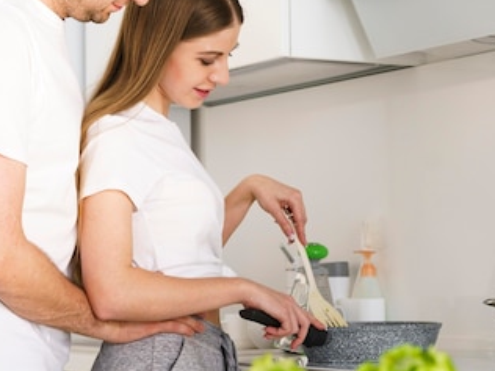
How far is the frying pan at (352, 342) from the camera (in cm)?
204.1
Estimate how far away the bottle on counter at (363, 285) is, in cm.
260.7
